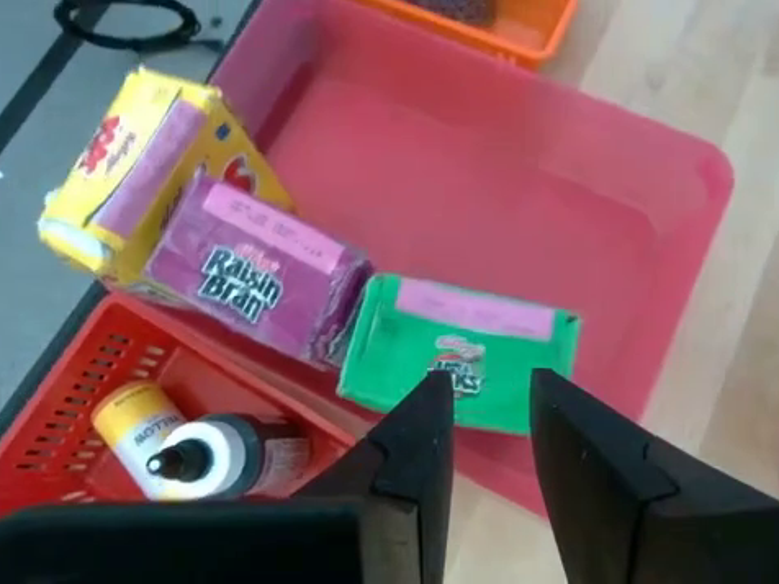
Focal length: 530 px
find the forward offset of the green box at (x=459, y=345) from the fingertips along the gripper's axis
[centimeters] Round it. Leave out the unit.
6
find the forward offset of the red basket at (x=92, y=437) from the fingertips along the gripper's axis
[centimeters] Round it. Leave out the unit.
13
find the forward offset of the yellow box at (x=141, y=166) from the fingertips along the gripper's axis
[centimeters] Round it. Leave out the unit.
9
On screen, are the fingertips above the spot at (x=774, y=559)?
yes
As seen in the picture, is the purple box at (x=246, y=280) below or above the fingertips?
above
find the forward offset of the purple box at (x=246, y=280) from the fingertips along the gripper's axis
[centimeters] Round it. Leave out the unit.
7
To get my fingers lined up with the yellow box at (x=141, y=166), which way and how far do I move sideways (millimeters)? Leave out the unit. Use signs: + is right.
-113
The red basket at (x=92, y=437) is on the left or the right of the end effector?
left
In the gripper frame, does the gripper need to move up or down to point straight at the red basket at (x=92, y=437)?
down
